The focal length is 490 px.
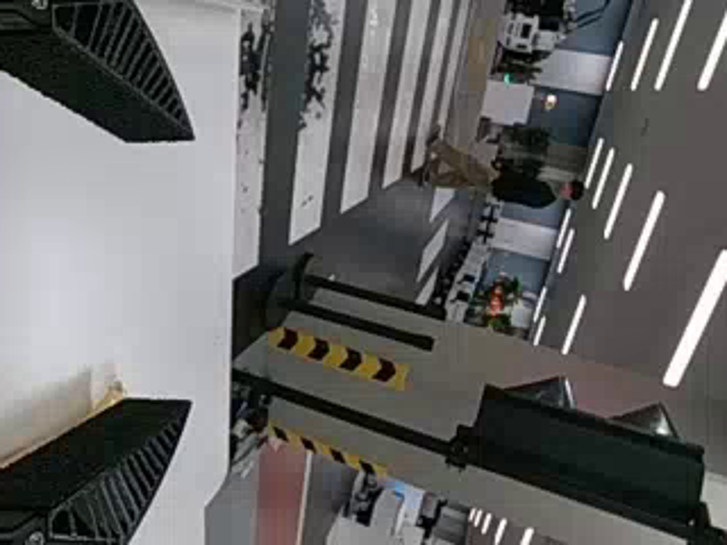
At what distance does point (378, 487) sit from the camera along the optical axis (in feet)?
24.168

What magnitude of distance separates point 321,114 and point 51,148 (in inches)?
93.08

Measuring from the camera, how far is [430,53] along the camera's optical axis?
4.514 m

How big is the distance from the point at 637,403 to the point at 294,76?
8.050ft

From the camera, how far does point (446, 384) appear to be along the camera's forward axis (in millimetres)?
2609

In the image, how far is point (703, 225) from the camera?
13.883 feet

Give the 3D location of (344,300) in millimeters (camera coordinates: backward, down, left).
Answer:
(-3340, 193, 129)

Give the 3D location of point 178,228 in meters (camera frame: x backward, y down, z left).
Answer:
(-0.577, -0.052, 0.216)

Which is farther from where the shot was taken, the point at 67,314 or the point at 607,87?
the point at 607,87

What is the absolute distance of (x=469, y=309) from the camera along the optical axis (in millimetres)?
10918

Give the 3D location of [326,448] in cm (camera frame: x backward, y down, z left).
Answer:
(-286.9, 102.6, 21.7)

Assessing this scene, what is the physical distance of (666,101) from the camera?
262.40 inches

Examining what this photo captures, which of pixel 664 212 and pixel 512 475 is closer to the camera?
pixel 512 475

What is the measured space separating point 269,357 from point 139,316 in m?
2.324

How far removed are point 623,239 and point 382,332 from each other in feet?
19.004

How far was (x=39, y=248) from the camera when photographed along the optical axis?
41.4 centimetres

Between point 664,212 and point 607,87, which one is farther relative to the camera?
point 607,87

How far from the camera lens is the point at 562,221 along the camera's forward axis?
14.751m

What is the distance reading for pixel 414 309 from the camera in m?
2.880

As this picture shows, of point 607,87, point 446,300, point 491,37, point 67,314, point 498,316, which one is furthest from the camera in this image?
point 607,87

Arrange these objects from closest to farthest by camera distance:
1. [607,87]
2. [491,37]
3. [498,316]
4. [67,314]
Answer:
[67,314]
[491,37]
[498,316]
[607,87]

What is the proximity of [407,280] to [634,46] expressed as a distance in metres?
8.259

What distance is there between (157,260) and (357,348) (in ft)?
7.375
